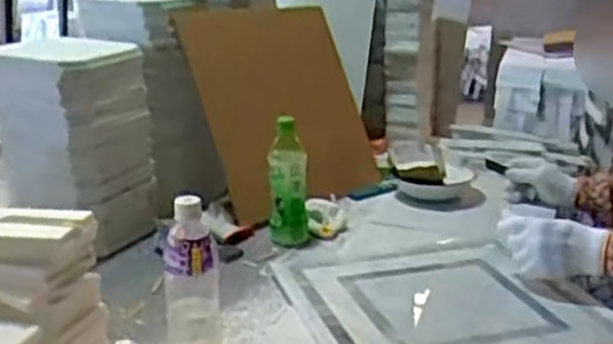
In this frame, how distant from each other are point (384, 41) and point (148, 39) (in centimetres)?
56.3

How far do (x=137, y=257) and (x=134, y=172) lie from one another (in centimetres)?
15.8

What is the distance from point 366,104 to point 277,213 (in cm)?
67.6

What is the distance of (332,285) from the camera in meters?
1.117

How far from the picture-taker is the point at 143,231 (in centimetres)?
140.8

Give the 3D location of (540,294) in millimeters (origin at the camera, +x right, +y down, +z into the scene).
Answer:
(314, 165, 1068)

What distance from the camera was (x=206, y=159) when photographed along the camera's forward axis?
152.4 centimetres

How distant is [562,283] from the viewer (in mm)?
1079

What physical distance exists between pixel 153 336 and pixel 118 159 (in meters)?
0.363

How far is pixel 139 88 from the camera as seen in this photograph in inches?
55.60

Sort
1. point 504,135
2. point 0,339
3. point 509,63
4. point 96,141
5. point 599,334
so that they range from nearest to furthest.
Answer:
1. point 0,339
2. point 599,334
3. point 96,141
4. point 504,135
5. point 509,63

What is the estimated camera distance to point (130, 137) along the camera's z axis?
134.7 centimetres

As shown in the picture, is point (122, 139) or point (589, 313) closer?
point (589, 313)

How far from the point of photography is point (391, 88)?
1767 mm

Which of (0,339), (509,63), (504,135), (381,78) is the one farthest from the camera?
(509,63)

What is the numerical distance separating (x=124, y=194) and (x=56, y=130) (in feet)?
0.499

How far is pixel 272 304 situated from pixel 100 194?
382mm

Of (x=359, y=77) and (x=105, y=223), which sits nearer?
(x=105, y=223)

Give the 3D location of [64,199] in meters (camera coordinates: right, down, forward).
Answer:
(-0.398, 0.046, 1.292)

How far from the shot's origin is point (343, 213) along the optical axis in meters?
1.375

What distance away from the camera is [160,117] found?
1420 mm

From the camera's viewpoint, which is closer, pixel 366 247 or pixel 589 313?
pixel 589 313

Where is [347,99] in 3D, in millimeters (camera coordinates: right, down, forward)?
(92, -163, 1782)
